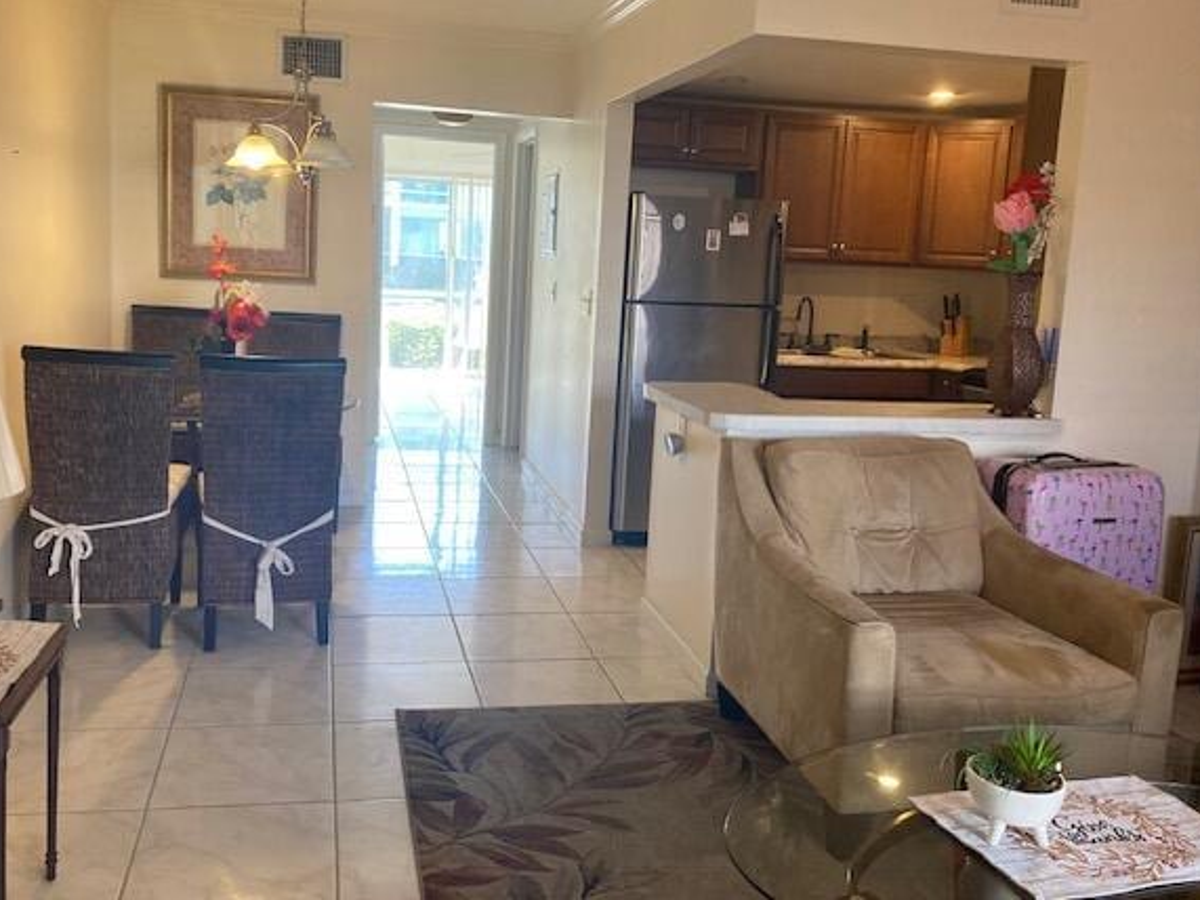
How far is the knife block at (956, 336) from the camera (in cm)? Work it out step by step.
Edge pixels: (958, 316), (958, 357)
Actual span ≈ 24.2 cm
Span in the image = 357 − 316 = 41 px
Focal length ≈ 1070 px
Distance from the camera = focal length × actual span / span in the image = 1070 × 24.2 / 41 = 631.6 cm
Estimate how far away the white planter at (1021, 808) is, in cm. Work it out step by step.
Edge pixels: (966, 791), (1066, 791)
Actual span ≈ 16.0 cm
Span in the image = 1066 − 966 = 100 px
Distance from the camera = focal length × actual span / span in the image = 1070 × 16.0 / 100 = 171.2 cm
